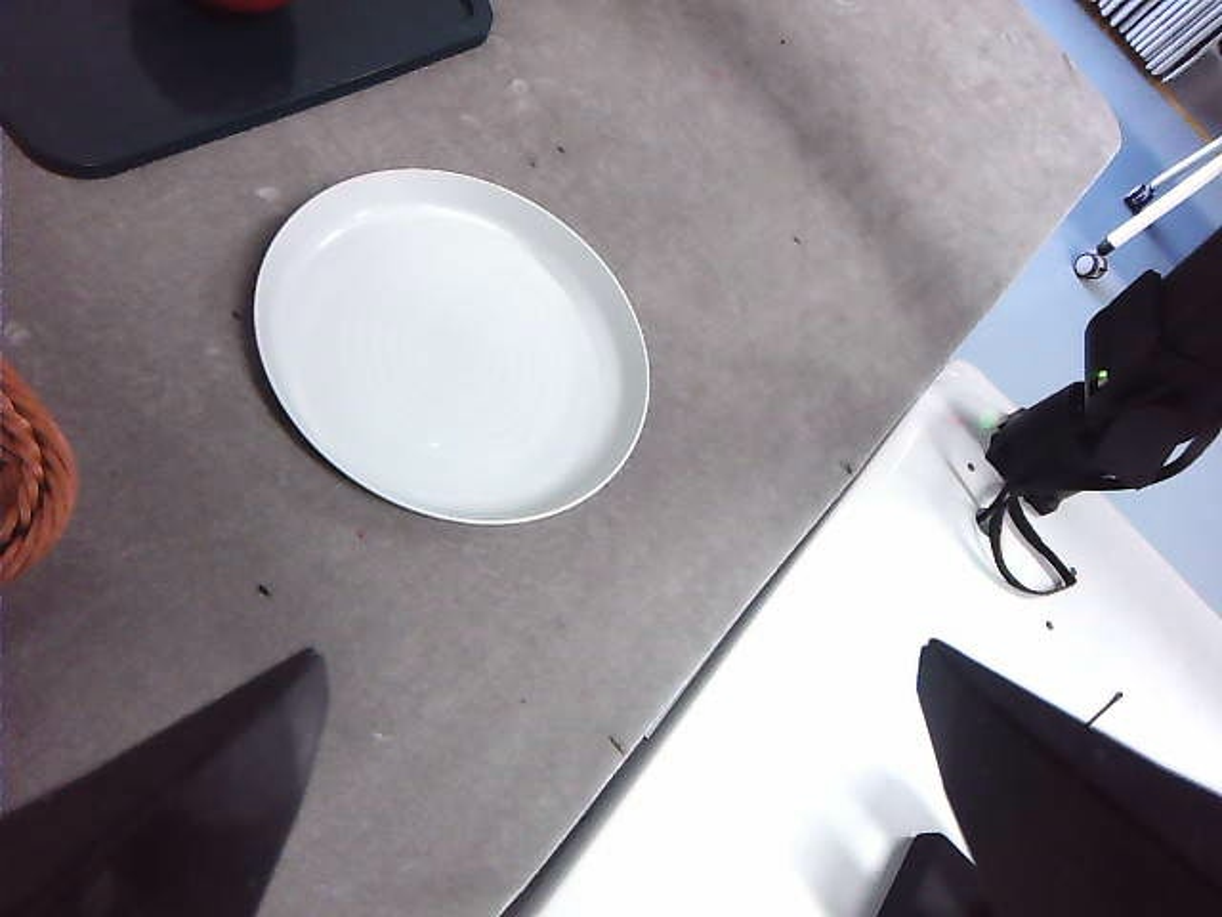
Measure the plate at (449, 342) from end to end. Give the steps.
True span: about 19.0 cm
Opposite edges: (266, 254), (639, 441)
Span in the image = sqrt((639 - 266)^2 + (441 - 254)^2) = 417 px
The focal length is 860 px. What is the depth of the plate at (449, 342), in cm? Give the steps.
Depth = focal length * true span / span in the image = 860 * 19.0 / 417 = 39.2 cm
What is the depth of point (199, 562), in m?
0.334
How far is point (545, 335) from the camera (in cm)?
44.5
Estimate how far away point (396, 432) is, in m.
0.387
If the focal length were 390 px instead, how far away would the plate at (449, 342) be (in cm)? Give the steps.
Depth = focal length * true span / span in the image = 390 * 19.0 / 417 = 17.8 cm
